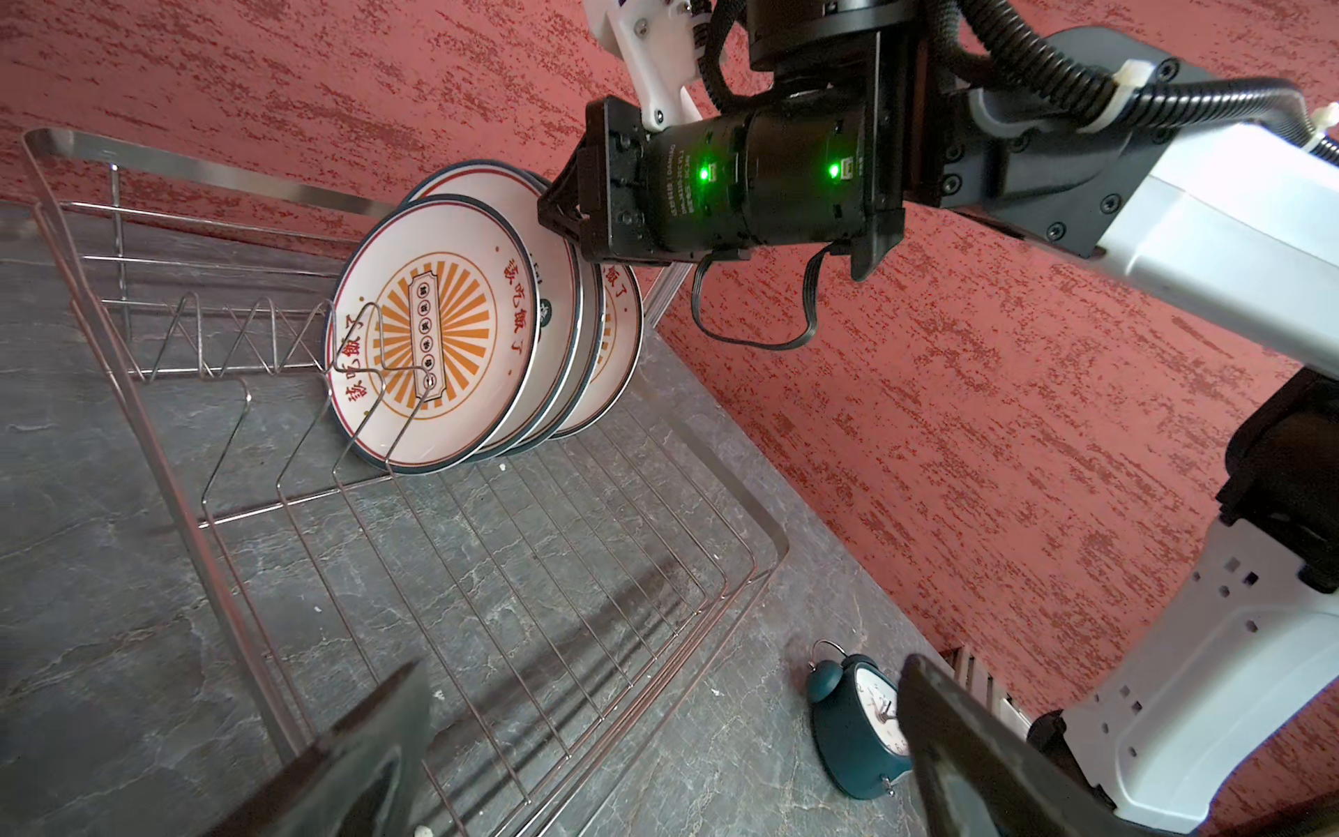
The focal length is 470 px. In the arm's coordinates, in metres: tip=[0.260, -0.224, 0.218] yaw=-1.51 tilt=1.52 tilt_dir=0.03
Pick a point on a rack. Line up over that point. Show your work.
Rack: at (569, 570)
Spot straight below the gripper: below the image
Offset right in the image ~ 0.045 m
Offset up in the image ~ 0.211 m
Image right, in the arm's axes = (cos(yaw), sin(yaw)) = (cos(-1.51), sin(-1.51)) = (0.061, -0.998)
Image up, in the arm's axes = (-sin(yaw), cos(yaw)) = (0.998, 0.061)
Move = offset right * image right + offset up * image up = 0.045 * (0.061, -0.998) + 0.211 * (0.998, 0.061) = (0.213, -0.032) m
New position = tip + move = (0.260, -0.224) + (0.213, -0.032) = (0.473, -0.256) m
Distance to move = sqrt(0.213**2 + (-0.032)**2) = 0.215 m
Lined up already (within 0.02 m)? 0.215 >= 0.02, so no
